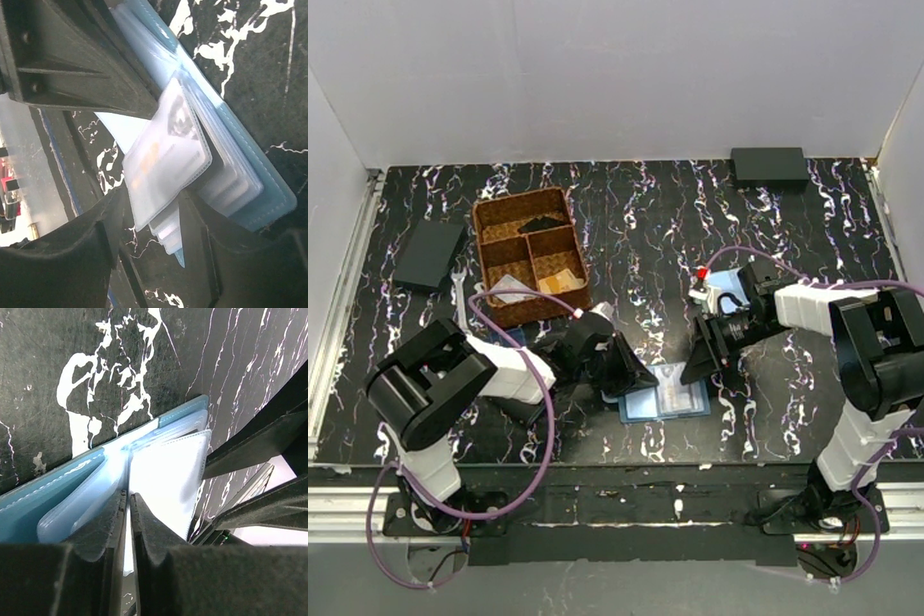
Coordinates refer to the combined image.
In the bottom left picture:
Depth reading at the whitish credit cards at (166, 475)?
15.9 cm

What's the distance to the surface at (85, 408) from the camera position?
10.7 cm

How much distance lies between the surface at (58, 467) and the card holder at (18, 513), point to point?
2.3 cm

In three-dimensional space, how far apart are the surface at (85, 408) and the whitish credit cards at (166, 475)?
6.8 cm

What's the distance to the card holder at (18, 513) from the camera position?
9.6 cm

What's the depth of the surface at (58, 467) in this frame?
10.7 cm

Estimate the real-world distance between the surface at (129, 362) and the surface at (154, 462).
5.4 cm

